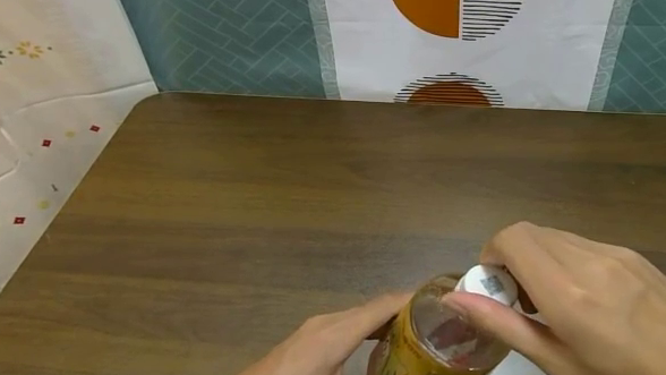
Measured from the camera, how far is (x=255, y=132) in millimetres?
732

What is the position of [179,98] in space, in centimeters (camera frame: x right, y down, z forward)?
(-21.1, -14.1, 80.4)

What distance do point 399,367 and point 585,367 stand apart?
13.1 cm

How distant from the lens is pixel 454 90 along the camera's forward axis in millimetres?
679

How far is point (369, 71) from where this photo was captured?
27.13 inches

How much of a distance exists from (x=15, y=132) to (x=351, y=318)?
64.6 cm

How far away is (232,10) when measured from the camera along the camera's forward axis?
659mm

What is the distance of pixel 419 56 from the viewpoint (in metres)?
0.652

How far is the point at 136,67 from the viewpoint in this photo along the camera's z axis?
0.799 m

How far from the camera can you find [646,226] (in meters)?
0.529

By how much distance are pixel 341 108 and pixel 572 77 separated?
30.7 cm

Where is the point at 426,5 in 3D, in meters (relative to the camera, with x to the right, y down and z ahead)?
(0.105, -0.233, 0.595)

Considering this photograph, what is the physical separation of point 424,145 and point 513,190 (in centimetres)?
13.2

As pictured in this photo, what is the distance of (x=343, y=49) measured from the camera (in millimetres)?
671

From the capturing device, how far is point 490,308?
25.0 cm

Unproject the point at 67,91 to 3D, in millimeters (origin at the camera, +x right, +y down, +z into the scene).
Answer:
(-340, -141, 777)
